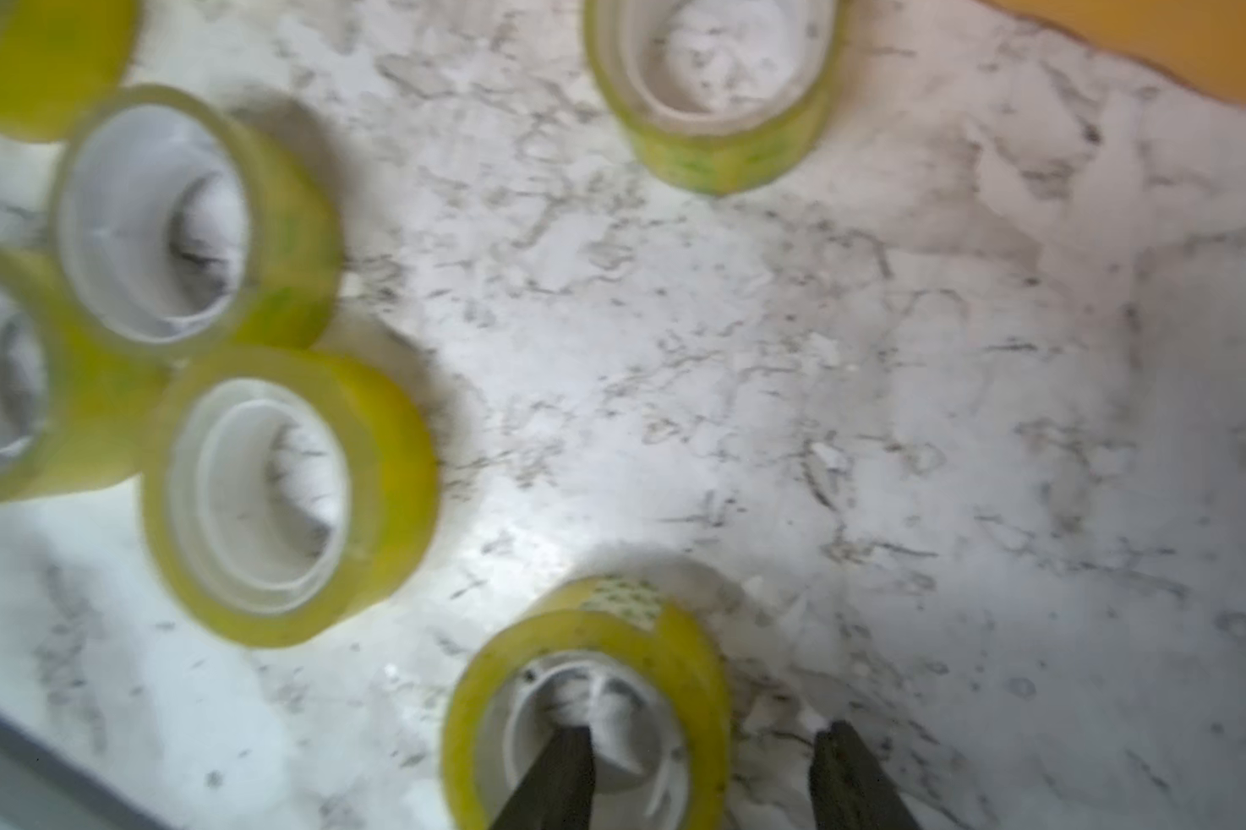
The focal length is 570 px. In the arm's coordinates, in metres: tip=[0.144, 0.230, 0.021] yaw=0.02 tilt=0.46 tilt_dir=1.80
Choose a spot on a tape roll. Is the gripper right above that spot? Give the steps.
Tape roll: at (608, 661)
Where the gripper would land: (710, 770)
Offset right in the picture ≈ -0.017 m
Offset up in the picture ≈ 0.018 m
Picture right, in the arm's axes = (cos(yaw), sin(yaw)) = (cos(0.02), sin(0.02)) = (1.000, 0.020)
Picture up, in the arm's axes = (-sin(yaw), cos(yaw)) = (-0.020, 1.000)
Move = offset right × picture right + offset up × picture up = -0.017 × (1.000, 0.020) + 0.018 × (-0.020, 1.000) = (-0.017, 0.018) m
New position = tip + move = (0.144, 0.230) + (-0.017, 0.018) = (0.127, 0.248) m
Length of the move = √((-0.017)² + 0.018²) = 0.025 m
Lined up (within 0.02 m)? 0.025 ≥ 0.02, so no
